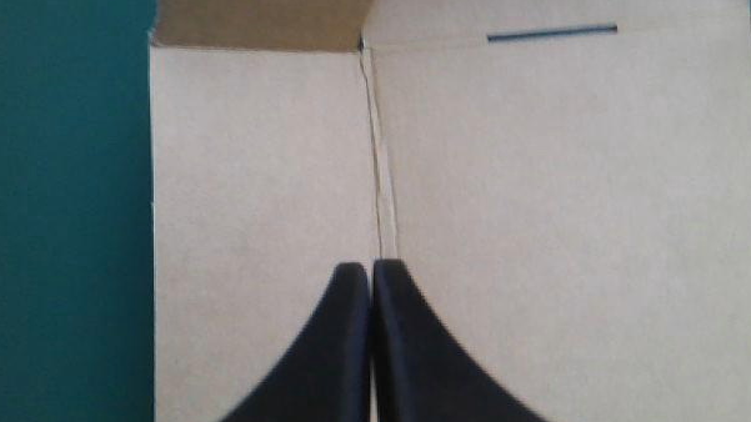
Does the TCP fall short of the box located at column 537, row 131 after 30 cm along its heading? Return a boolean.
False
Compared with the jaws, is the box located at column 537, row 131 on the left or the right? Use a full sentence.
To line up with the box located at column 537, row 131, the gripper must shift right.
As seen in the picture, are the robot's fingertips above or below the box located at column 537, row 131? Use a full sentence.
In the picture, the robot's fingertips are below the box located at column 537, row 131.
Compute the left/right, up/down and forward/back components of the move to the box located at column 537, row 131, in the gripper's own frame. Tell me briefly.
You'd move 8.5 cm right, 2.8 cm down and 18.1 cm forward.
